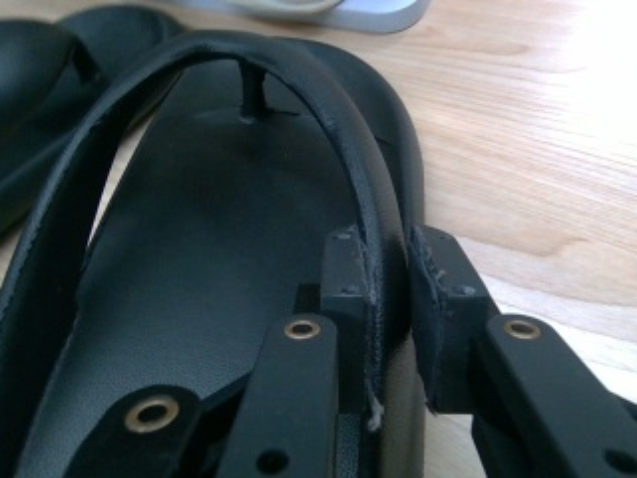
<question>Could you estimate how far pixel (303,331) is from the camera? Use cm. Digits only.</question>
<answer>7.3</answer>
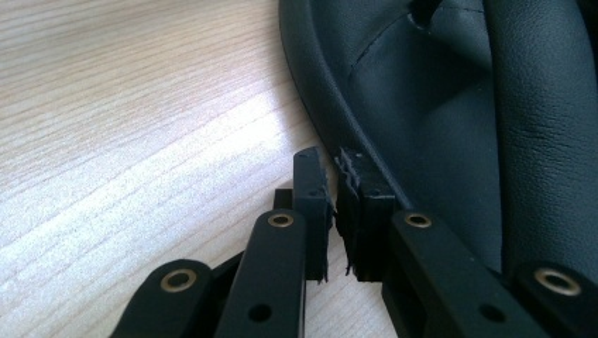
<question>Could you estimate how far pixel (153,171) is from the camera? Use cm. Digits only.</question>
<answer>10.3</answer>
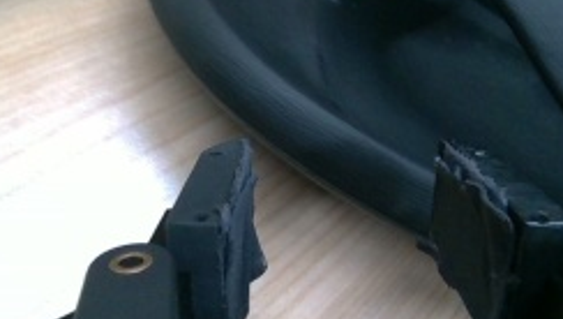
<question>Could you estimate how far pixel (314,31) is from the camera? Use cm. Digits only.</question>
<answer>17.2</answer>
